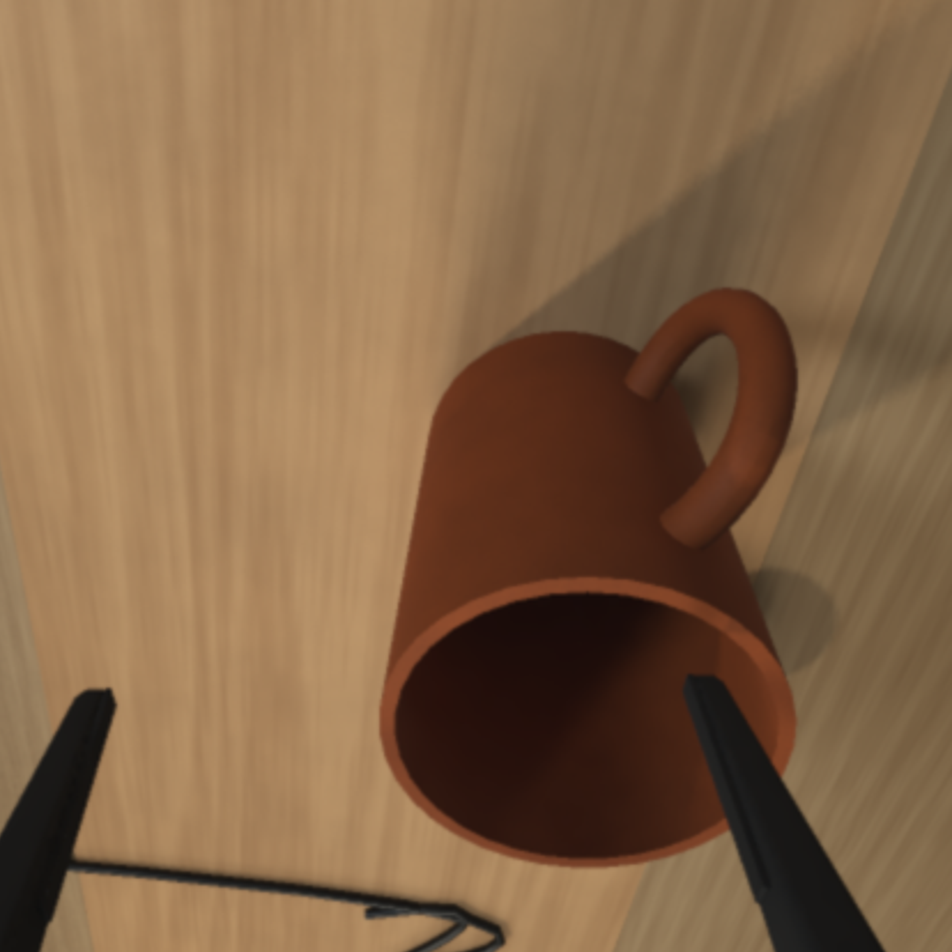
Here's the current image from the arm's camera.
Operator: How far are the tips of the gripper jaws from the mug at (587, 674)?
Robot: 9.9 cm.
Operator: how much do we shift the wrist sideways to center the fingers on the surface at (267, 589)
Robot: Left 4.4 cm.
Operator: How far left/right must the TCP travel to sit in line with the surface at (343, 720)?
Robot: Left 2.0 cm.
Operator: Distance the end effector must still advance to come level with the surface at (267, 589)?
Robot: 12.3 cm.
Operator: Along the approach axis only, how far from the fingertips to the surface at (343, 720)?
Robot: 11.4 cm.
